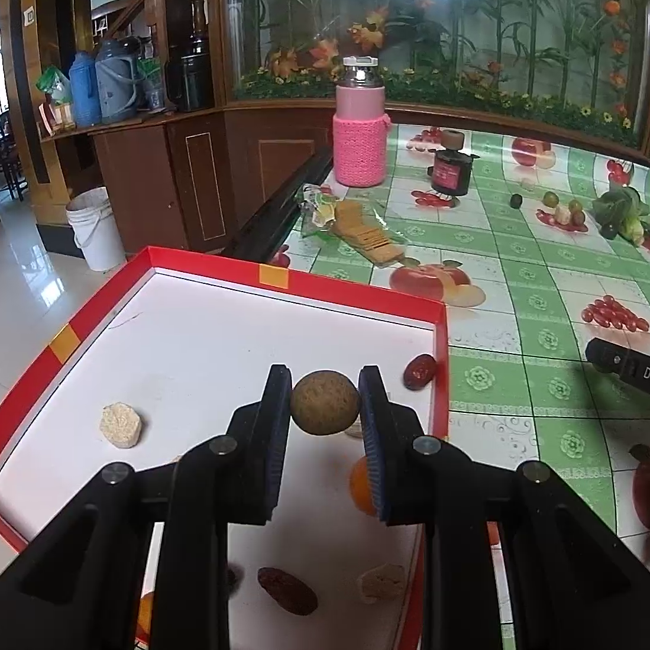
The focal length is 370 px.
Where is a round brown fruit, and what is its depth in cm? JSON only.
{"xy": [323, 403], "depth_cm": 10.6}
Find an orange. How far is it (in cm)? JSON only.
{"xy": [359, 488], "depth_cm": 15.7}
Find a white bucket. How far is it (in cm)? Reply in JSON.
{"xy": [90, 213], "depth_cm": 149.7}
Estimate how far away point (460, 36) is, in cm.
105.3
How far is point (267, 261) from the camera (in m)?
0.36
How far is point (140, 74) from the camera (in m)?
1.20
